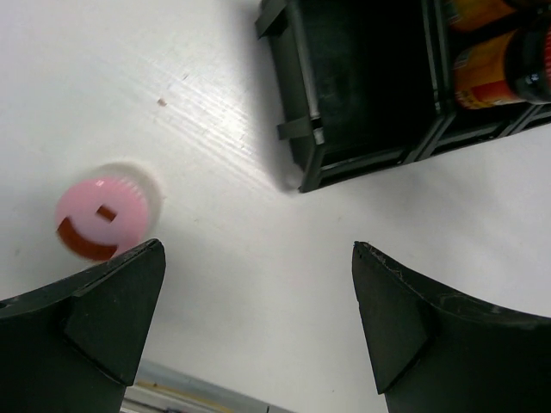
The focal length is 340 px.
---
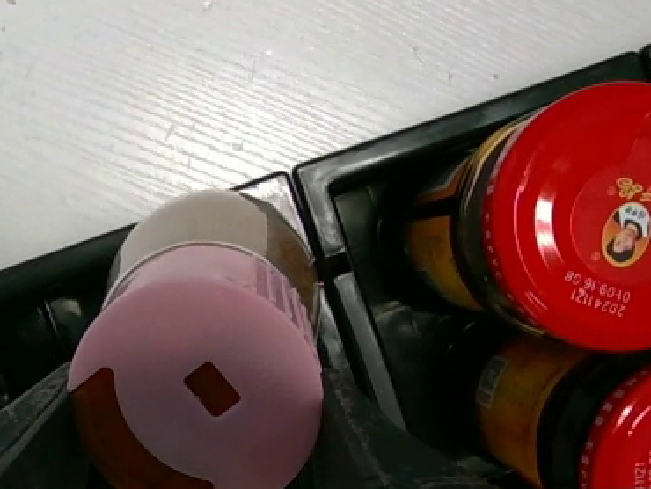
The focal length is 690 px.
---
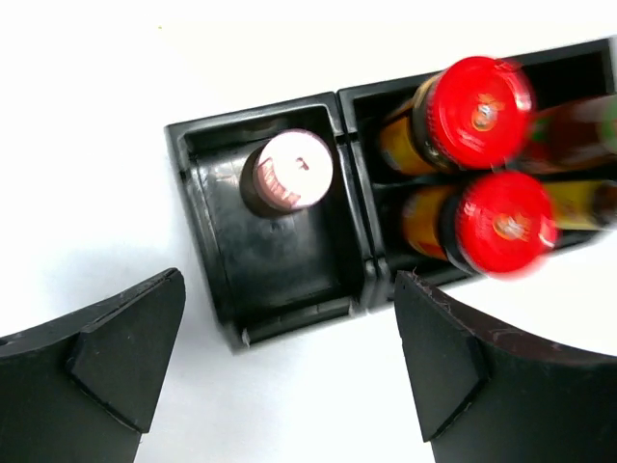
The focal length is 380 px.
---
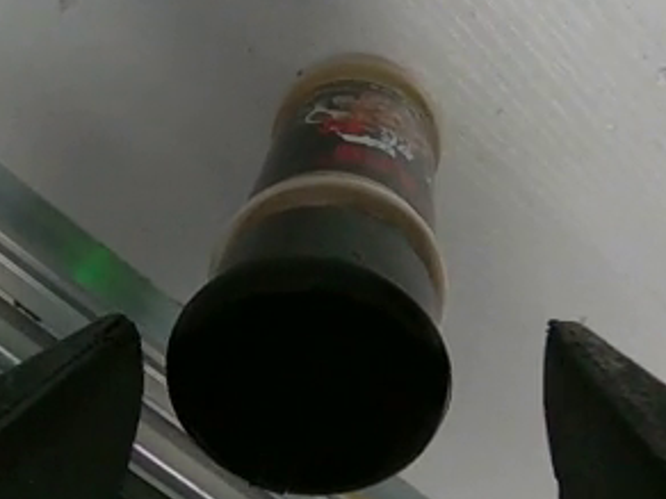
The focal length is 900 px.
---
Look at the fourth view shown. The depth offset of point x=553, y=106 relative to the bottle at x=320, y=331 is 89 mm.
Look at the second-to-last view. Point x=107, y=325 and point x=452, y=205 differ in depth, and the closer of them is point x=107, y=325.
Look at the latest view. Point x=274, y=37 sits 209 mm from the camera.
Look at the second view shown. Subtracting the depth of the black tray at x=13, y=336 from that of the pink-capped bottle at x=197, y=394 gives -105 mm.
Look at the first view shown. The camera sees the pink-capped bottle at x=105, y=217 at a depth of 187 mm.
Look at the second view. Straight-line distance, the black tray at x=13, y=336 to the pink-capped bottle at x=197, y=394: 135 mm.
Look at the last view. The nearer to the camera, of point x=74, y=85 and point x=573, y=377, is point x=573, y=377.
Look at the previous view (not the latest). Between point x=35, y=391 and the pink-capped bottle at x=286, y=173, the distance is 179 mm.
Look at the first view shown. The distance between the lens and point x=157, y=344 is 306 mm.
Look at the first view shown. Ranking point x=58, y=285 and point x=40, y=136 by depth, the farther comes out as point x=40, y=136.
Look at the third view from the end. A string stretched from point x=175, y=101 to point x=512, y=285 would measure 181 mm.
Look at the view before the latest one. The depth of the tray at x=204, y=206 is 262 mm.
